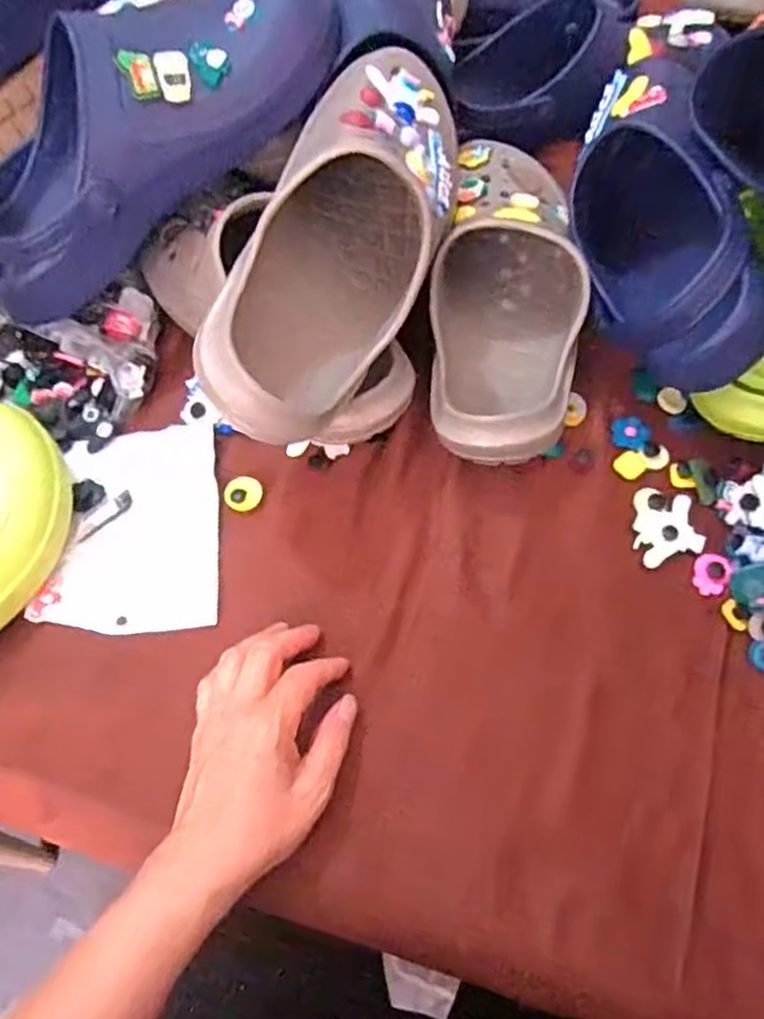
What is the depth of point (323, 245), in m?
0.416
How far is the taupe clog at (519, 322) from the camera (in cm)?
53.5
